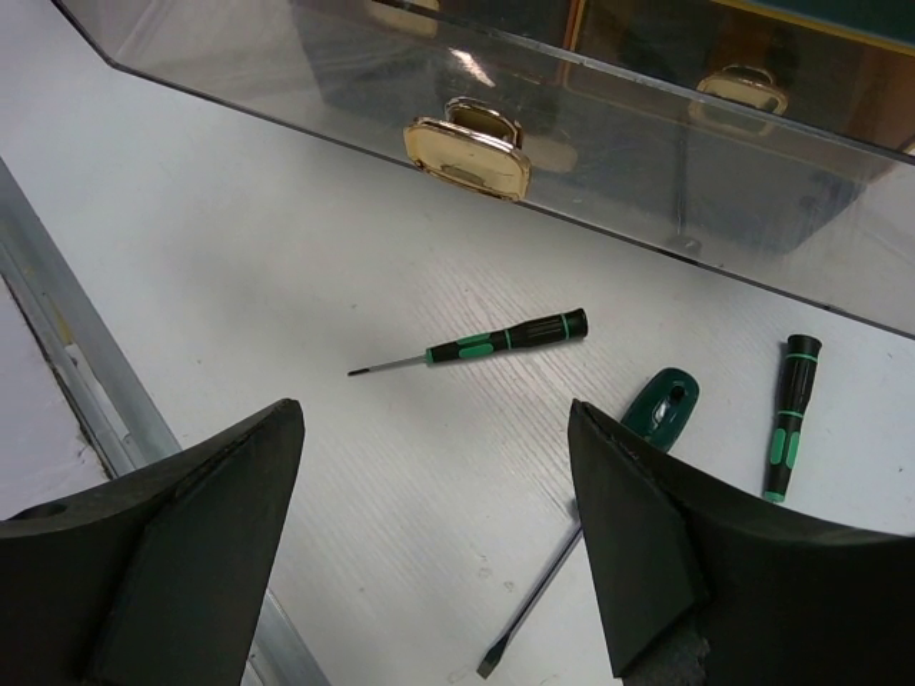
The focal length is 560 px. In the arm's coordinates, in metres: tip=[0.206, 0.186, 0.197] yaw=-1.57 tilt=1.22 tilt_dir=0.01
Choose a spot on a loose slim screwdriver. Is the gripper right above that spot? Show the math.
Loose slim screwdriver: pixel (486, 343)
Going straight down, the gripper lands at: (453, 483)
Offset right in the image: about 0.019 m
Offset up in the image: about 0.081 m
Image right, in the arm's axes = (cos(yaw), sin(yaw)) = (cos(-1.57), sin(-1.57)) = (0.001, -1.000)
Image up, in the arm's axes = (-sin(yaw), cos(yaw)) = (1.000, 0.001)
Move = offset right * image right + offset up * image up = 0.019 * (0.001, -1.000) + 0.081 * (1.000, 0.001) = (0.081, -0.019) m
Target = tip + move = (0.206, 0.186) + (0.081, -0.019) = (0.287, 0.167) m
Length of the move = sqrt(0.081^2 + (-0.019)^2) = 0.083 m
Lined up (within 0.02 m)? 0.083 >= 0.02, so no
